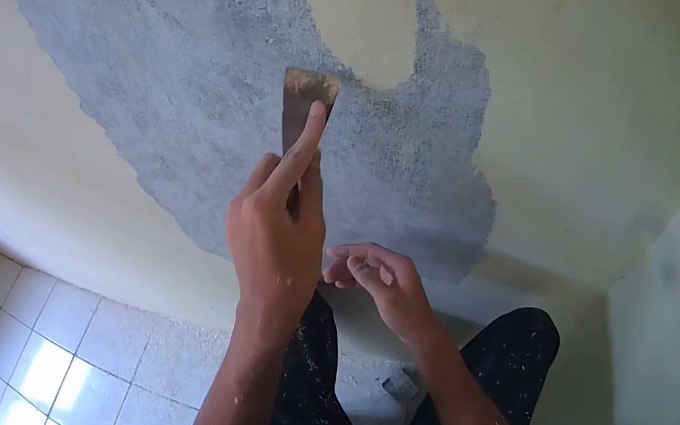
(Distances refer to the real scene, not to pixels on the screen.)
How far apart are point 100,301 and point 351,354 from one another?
3.363ft

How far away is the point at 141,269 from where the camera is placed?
0.930 m

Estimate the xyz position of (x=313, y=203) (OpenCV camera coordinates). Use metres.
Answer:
(-0.021, -0.008, 0.304)

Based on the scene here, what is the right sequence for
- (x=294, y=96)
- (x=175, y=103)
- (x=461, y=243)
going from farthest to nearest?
1. (x=461, y=243)
2. (x=175, y=103)
3. (x=294, y=96)

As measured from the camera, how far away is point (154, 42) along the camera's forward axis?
1.008ft

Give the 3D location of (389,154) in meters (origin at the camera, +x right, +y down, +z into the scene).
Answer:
(0.052, -0.060, 0.391)

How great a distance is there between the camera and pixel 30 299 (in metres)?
1.305

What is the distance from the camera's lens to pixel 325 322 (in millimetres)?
634

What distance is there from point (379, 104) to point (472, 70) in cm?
9.4

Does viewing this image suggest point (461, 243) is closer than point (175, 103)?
No

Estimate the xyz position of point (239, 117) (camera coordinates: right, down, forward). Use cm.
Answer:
(-10.6, -10.1, 37.9)

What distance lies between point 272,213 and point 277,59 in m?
0.142

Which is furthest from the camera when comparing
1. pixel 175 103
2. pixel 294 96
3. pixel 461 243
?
pixel 461 243

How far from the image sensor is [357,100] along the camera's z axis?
0.338m

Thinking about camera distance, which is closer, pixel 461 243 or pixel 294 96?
pixel 294 96

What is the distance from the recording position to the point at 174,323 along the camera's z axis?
124.7 cm

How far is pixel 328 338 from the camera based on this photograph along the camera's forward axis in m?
0.642

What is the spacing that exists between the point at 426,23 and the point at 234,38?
16.8cm

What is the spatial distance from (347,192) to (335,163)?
0.055m

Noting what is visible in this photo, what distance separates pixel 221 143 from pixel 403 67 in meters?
0.233

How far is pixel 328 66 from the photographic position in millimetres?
310

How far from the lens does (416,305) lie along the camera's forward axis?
16.50 inches

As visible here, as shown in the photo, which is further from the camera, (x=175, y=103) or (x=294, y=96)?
(x=175, y=103)
